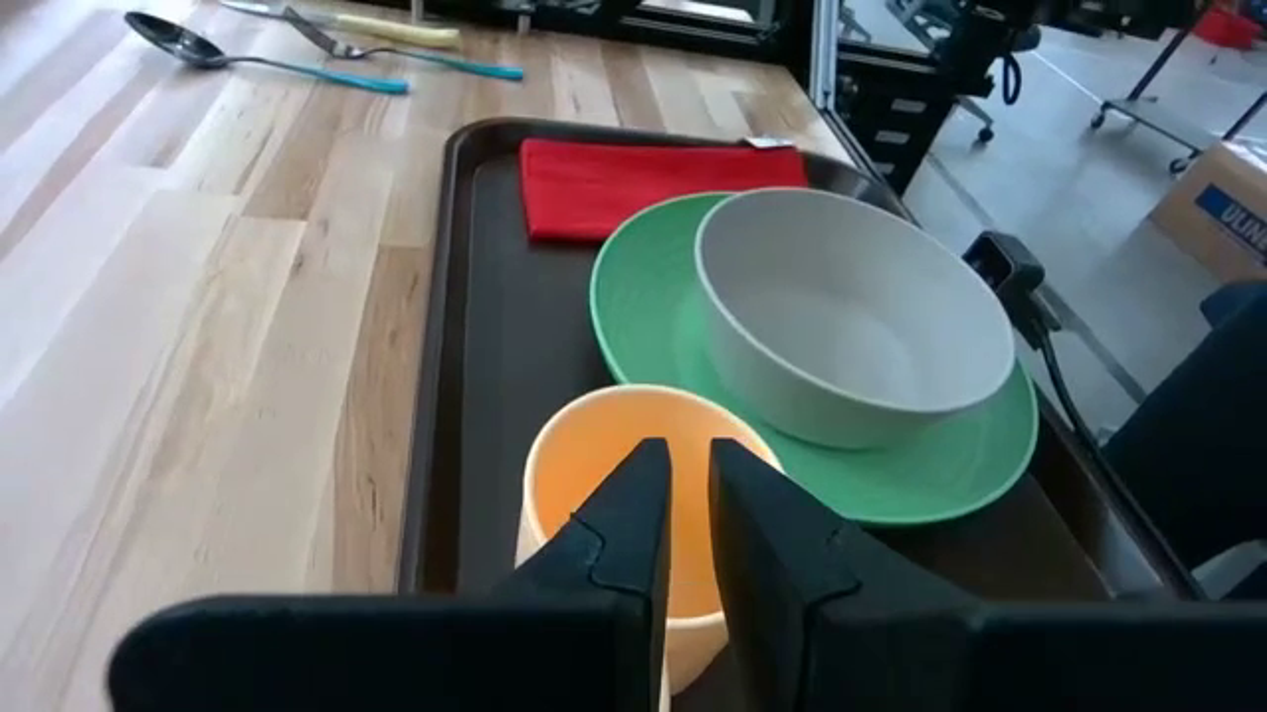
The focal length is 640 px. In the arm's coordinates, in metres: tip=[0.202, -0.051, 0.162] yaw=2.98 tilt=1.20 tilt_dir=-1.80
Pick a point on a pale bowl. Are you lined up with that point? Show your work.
Pale bowl: at (852, 315)
Spot straight below the gripper: below the picture
Error right in the picture ≈ 0.152 m
Error up in the picture ≈ 0.255 m
Picture right, in the arm's axes = (cos(yaw), sin(yaw)) = (cos(2.98), sin(2.98)) = (-0.987, 0.161)
Picture up, in the arm's axes = (-sin(yaw), cos(yaw)) = (-0.161, -0.987)
Move = error right * picture right + error up * picture up = 0.152 * (-0.987, 0.161) + 0.255 * (-0.161, -0.987) = (-0.191, -0.227) m
Target = tip + move = (0.202, -0.051) + (-0.191, -0.227) = (0.011, -0.278) m
Length of the move = sqrt((-0.191)^2 + (-0.227)^2) = 0.297 m
Lined up (within 0.02 m)? 0.297 >= 0.02, so no
